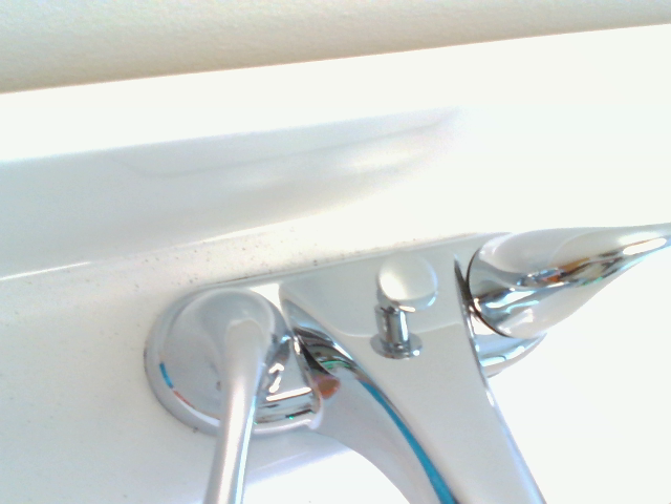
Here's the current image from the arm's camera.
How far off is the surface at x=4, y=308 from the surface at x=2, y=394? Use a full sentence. As the crow flies, the surface at x=2, y=394 to the surface at x=4, y=308 is 2.6 cm.
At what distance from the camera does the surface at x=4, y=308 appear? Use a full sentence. Relative to the camera, the surface at x=4, y=308 sits at a depth of 20.0 cm.
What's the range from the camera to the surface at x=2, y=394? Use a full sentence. The depth of the surface at x=2, y=394 is 19.2 cm.
